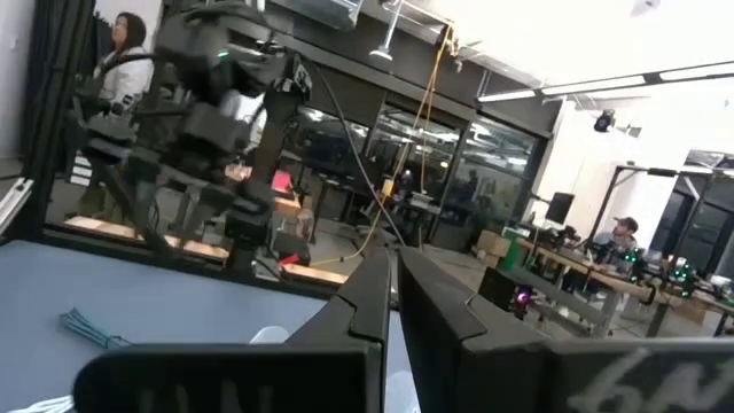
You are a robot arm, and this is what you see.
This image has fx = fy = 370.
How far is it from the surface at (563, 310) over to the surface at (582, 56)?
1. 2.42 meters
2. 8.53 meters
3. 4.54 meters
1.
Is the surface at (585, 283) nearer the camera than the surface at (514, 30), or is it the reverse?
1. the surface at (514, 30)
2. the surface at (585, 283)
2.
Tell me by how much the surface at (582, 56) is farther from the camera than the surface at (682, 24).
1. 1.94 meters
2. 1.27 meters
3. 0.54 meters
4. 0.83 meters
4.
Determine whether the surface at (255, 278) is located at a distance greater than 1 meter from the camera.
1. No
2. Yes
1.
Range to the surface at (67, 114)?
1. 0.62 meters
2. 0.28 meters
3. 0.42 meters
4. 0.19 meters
1.
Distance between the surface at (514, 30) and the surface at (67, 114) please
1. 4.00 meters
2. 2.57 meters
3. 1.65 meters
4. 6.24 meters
1.
